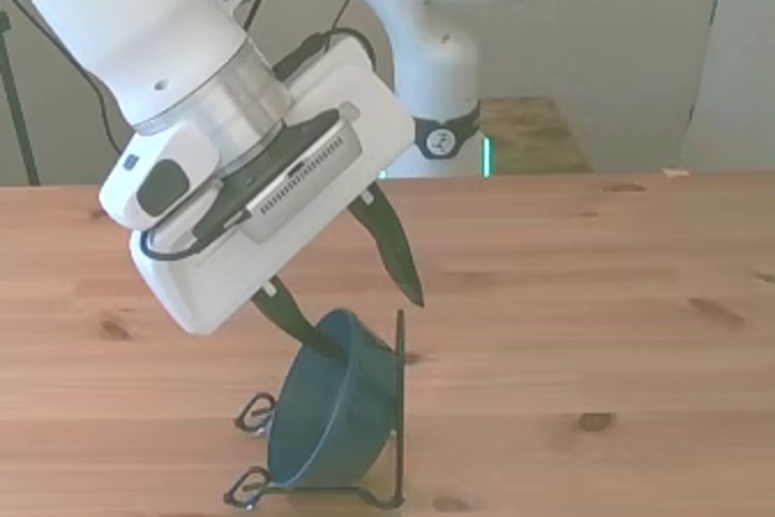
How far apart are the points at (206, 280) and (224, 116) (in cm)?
10.3
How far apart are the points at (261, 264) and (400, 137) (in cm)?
12.3
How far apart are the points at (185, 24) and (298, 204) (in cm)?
13.3
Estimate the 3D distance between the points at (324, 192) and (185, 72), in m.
0.12
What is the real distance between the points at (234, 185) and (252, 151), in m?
0.03
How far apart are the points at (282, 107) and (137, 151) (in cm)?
9.0
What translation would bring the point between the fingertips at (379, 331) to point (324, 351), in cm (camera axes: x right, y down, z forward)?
-3.9, 1.1, -2.8
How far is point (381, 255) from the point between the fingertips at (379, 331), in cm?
5.3
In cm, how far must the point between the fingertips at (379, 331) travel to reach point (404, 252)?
5.9
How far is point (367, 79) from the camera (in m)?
0.57
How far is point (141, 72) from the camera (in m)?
0.49
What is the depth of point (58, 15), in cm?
48.3
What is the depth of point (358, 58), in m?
0.58
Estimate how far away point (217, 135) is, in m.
0.51
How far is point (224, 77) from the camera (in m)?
0.50
